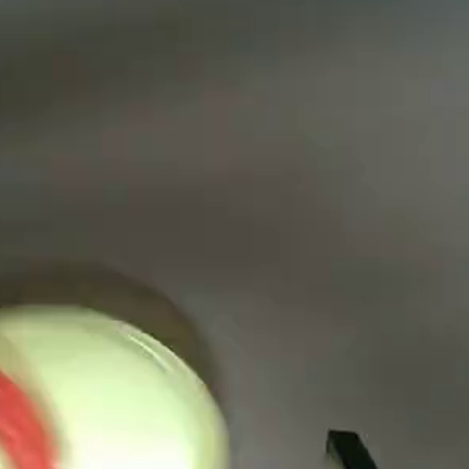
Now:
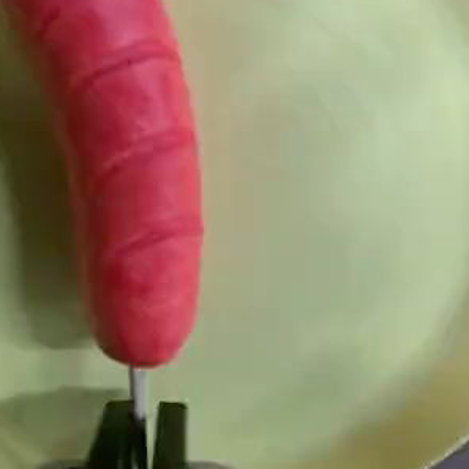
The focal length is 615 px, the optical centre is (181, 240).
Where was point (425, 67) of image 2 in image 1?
[114, 356]
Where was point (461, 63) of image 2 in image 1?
[127, 351]
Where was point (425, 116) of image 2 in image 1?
[124, 371]
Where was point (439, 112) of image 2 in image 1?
[129, 368]
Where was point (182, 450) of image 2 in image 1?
on the gripper
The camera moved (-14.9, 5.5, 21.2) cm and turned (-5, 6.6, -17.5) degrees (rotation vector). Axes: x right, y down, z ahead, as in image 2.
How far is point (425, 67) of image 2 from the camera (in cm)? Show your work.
In image 1: (114, 356)
Lens distortion: small
Corrected for the turn = (114, 356) rotated by (5, -6.6, 17.5) degrees = (19, 267)
Shift in x = 19 - 425 = -406 px
Pixels from centre = 19 - 181 = -162 px
Depth = (focal length · move right - pixels from centre · move ahead) / shift = (615 · (-14.9) - (-162) · 21.2) / (-406) = (-9163.5 - (-3434.4)) / (-406) = -5729.1 / (-406) = 14.1 cm
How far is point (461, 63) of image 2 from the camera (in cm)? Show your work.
In image 1: (127, 351)
Lens distortion: small
Corrected for the turn = (127, 351) rotated by (5, -6.6, 17.5) degrees = (33, 266)
Shift in x = 33 - 461 = -428 px
Pixels from centre = 33 - 181 = -148 px
Depth = (focal length · move right - pixels from centre · move ahead) / shift = (615 · (-14.9) - (-148) · 21.2) / (-428) = (-9163.5 - (-3137.6)) / (-428) = -6025.9 / (-428) = 14.1 cm
